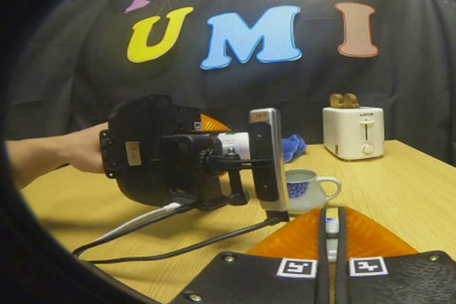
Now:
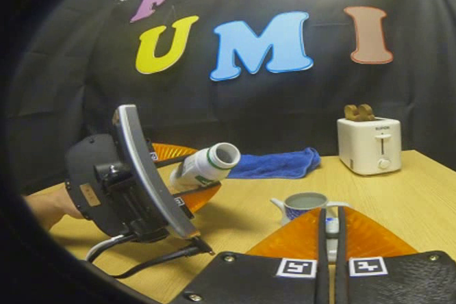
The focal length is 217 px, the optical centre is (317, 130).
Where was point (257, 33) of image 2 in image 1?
[249, 24]
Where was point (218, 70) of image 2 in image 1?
[209, 59]
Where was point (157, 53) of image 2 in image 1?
[149, 42]
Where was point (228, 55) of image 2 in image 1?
[219, 45]
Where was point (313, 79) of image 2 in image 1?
[301, 70]
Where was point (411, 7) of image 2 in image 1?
[399, 4]
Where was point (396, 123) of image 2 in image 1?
[379, 111]
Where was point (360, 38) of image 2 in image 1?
[348, 32]
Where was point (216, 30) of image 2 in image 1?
[209, 21]
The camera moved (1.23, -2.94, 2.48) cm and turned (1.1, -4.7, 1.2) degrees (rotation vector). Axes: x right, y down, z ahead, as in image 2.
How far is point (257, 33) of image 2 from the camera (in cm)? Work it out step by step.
In image 1: (249, 24)
Lens distortion: too large to triangulate
Depth ~ 67.7 cm
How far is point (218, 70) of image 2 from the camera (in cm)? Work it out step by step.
In image 1: (209, 59)
Lens distortion: too large to triangulate
Depth ~ 68.3 cm
